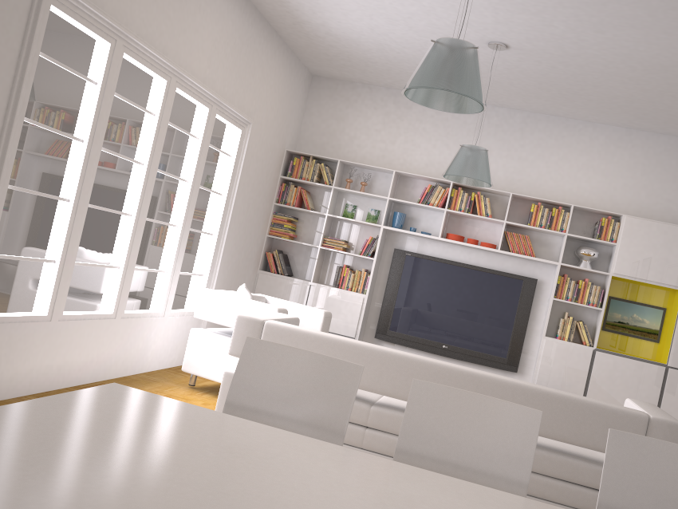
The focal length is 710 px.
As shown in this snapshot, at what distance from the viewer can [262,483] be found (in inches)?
66.6

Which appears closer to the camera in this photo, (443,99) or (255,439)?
(255,439)

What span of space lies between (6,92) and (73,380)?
2.18m

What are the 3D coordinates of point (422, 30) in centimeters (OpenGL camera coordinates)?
(75, 201, -635)

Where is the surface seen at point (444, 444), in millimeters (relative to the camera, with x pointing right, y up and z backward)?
(377, -678, -2506)

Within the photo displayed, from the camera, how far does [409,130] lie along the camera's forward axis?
845 centimetres

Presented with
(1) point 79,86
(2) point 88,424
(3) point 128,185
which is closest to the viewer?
(2) point 88,424

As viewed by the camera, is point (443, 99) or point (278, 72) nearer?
point (443, 99)

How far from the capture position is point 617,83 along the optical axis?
6510 millimetres

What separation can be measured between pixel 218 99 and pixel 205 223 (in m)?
1.21

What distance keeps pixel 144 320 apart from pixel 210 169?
1573 millimetres

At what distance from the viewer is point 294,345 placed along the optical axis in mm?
4242

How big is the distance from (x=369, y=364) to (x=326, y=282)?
435 centimetres

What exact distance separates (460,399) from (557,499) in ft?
5.59

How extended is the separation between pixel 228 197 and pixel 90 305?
2203mm

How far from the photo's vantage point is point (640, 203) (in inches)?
307

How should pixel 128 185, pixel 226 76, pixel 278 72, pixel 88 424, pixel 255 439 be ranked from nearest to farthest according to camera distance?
pixel 88 424, pixel 255 439, pixel 128 185, pixel 226 76, pixel 278 72

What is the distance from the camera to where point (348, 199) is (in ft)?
27.8

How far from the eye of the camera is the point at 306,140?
28.6 feet

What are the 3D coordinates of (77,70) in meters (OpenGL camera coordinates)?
(-1.66, 1.17, -4.55)

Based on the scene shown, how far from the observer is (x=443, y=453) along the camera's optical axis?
2497mm

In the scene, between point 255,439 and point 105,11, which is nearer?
point 255,439

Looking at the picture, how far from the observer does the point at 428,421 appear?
8.32 feet
